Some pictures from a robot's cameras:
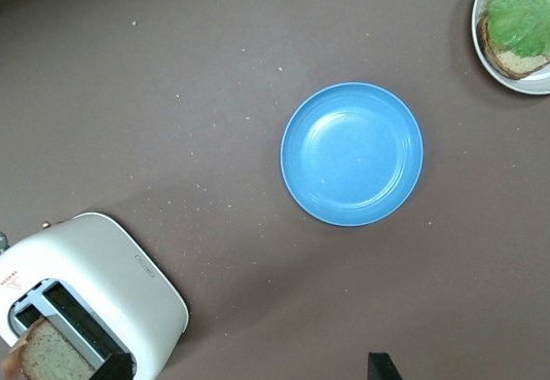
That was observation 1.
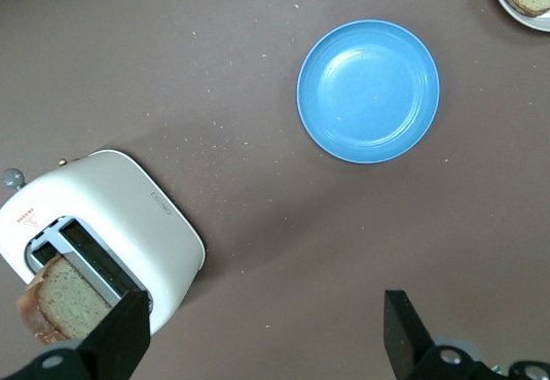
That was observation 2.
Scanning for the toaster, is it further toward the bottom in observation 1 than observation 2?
Yes.

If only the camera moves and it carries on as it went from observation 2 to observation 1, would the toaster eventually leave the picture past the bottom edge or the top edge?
The bottom edge.

